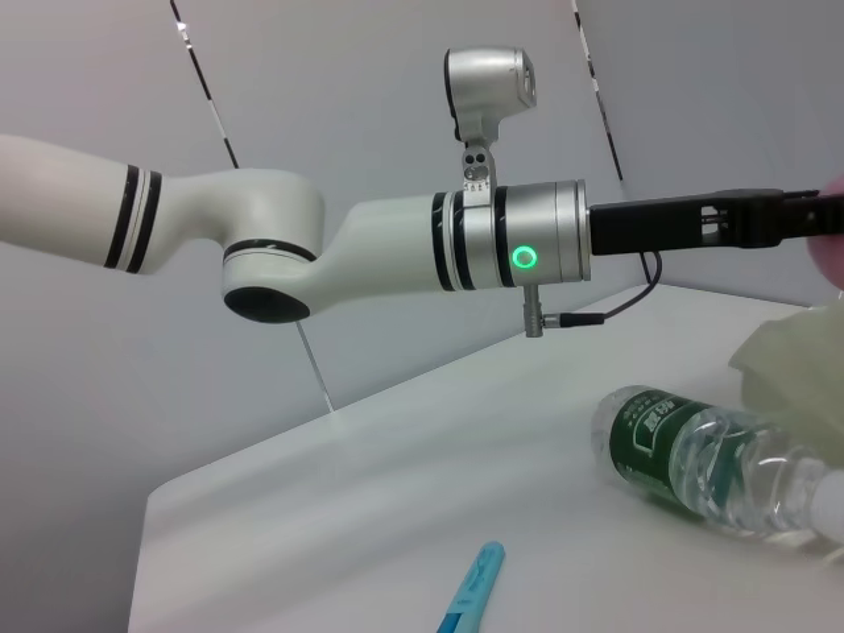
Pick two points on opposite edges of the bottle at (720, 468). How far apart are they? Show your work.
True size: about 5.8 cm
Endpoints: (708, 518), (736, 411)
Apparent size = sqrt((736 - 708)^2 + (518 - 411)^2) = 111 px
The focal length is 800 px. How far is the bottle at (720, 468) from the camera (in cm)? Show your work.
Distance from the camera = focal length * true size / apparent size = 800 * 5.8 / 111 = 41.8 cm
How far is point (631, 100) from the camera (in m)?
0.838
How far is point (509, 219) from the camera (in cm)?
42.3
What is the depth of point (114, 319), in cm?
77.7
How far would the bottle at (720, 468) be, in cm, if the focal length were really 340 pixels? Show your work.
Distance from the camera = focal length * true size / apparent size = 340 * 5.8 / 111 = 17.8 cm
